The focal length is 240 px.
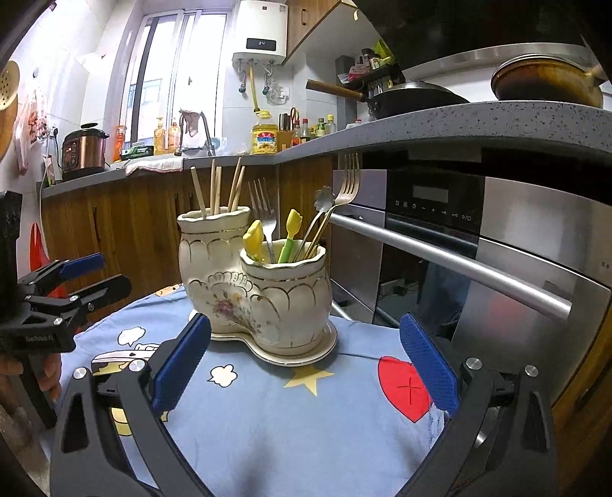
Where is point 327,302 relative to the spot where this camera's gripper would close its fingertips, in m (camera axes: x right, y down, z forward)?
(0.022, 0.011, 0.086)

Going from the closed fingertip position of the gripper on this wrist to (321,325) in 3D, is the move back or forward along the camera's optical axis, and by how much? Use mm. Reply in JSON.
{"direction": "forward", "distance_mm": 87}

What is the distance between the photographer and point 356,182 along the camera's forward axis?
0.23 metres

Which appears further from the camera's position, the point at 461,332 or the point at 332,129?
the point at 332,129

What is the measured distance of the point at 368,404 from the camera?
17.2 cm

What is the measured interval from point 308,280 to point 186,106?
1.69m

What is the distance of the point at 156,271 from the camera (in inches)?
34.64

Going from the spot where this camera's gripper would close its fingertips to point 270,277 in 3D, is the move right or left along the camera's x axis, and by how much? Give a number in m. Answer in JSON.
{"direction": "left", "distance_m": 0.028}

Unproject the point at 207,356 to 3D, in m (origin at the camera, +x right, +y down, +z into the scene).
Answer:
(-0.110, 0.121, 0.235)

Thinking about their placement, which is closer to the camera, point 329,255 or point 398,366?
point 398,366

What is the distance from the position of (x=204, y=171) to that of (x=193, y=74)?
109.1 cm

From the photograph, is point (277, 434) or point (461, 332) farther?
point (461, 332)

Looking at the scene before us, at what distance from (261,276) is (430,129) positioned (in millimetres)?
276

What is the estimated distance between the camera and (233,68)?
1173mm

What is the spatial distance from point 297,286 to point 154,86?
72.90 inches

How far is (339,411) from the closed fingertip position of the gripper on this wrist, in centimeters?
11.3

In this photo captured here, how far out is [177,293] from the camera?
353 millimetres

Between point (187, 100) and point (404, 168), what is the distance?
1.62m

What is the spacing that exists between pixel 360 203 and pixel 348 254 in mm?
128

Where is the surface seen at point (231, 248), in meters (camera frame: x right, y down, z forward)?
(-0.070, -0.002, 0.222)

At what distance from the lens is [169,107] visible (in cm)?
121.9

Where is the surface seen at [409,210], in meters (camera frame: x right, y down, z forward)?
(0.172, -0.065, 0.349)

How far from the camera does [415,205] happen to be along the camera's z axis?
13.27 inches

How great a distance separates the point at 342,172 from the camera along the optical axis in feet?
1.70

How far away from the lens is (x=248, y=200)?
96.7cm

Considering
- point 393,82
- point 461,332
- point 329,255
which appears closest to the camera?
point 461,332

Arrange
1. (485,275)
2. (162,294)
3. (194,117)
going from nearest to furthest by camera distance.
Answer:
(485,275)
(162,294)
(194,117)
